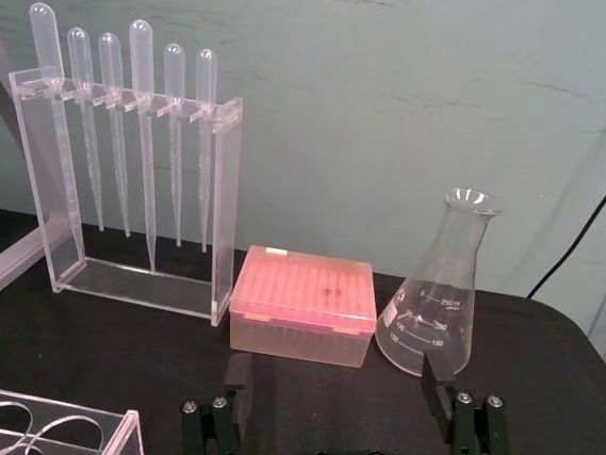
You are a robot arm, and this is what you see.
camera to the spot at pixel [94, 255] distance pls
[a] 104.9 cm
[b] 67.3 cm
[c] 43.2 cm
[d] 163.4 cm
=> [c]
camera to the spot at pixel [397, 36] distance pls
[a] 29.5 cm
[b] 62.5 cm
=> [b]
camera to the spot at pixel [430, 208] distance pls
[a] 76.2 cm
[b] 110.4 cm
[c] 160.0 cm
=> [a]
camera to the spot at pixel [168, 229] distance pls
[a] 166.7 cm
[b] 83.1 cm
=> [b]
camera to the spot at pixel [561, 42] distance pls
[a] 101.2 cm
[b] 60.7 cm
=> [b]
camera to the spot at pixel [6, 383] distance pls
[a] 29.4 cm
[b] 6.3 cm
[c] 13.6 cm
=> [a]
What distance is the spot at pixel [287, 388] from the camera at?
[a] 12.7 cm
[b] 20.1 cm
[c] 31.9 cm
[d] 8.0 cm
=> [c]
